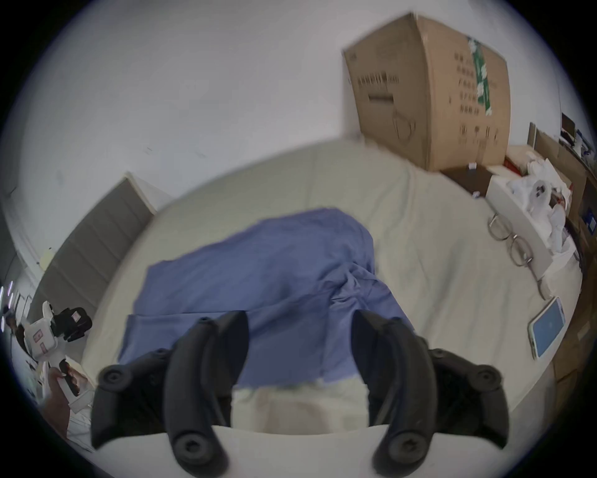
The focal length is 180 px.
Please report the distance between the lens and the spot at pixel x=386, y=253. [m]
around 0.288 metres
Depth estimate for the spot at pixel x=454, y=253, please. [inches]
around 9.4 inches
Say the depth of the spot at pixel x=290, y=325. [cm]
around 23.9 centimetres
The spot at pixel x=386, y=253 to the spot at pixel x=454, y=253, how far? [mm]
around 136 millimetres
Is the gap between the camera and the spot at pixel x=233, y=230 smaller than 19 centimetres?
no
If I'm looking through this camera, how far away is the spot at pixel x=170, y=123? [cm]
around 69.9 centimetres
